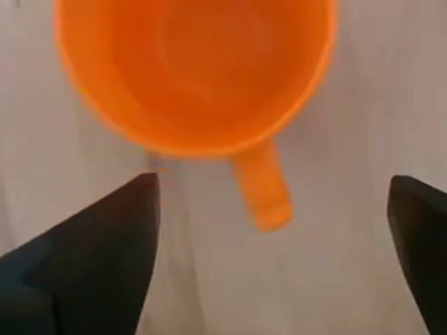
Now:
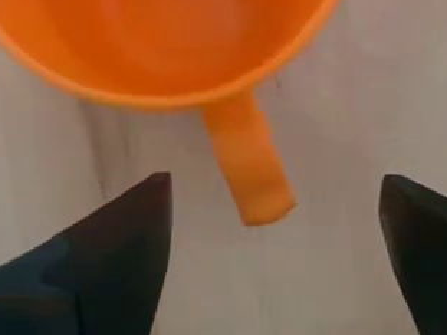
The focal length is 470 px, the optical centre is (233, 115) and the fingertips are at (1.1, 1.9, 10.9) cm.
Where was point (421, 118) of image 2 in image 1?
[414, 131]
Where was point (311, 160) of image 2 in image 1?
[323, 165]
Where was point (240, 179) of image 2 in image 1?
[256, 201]
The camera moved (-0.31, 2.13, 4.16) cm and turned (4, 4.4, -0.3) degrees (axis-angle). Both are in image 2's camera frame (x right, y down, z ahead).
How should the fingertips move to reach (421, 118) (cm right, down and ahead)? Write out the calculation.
Match in image 1: (414, 131)
Lens distortion: small
Corrected for the turn = (414, 131) rotated by (-4, -4.4, 0.3) degrees = (374, 164)
Parallax in x = 374 - 421 = -47 px
Pixels from centre = 374 - 233 = 141 px
Depth = (focal length · move right - pixels from centre · move ahead) / parallax = (470 · (-0.31) - 141 · 4.16) / (-47) = (-145.7 - 586.56) / (-47) = -732.26 / (-47) = 15.6 cm
Right of the camera = (x - centre x) · depth / focal length = (421 - 233) · 15.6 / 470 = 6.2 cm
Down from the camera = (y - centre y) · depth / focal length = (118 - 115) · 15.6 / 470 = 0.1 cm
From the fingertips = (right, down, depth) - fingertips = (6.2, 0.1, 15.6) - (1.1, 1.9, 10.9) = (5.1, -1.8, 4.7) cm
Between the fingers? no
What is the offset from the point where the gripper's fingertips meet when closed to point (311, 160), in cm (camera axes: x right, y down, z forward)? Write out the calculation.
Match in image 1: (323, 165)
Lens distortion: small
Corrected for the turn = (323, 165) rotated by (-4, -4.4, 0.3) degrees = (286, 198)
Parallax in y = 198 - 160 = 38 px
Pixels from centre = 198 - 115 = 83 px
Depth = (focal length · move down - pixels from centre · move ahead) / parallax = (470 · 2.13 - 83 · 4.16) / 38 = (1001.1 - 345.28) / 38 = 655.82 / 38 = 17.3 cm
Right of the camera = (x - centre x) · depth / focal length = (311 - 233) · 17.3 / 470 = 2.9 cm
Down from the camera = (y - centre y) · depth / focal length = (160 - 115) · 17.3 / 470 = 1.7 cm
From the fingertips = (right, down, depth) - fingertips = (2.9, 1.7, 17.3) - (1.1, 1.9, 10.9) = (1.8, -0.2, 6.4) cm
Between the fingers? no
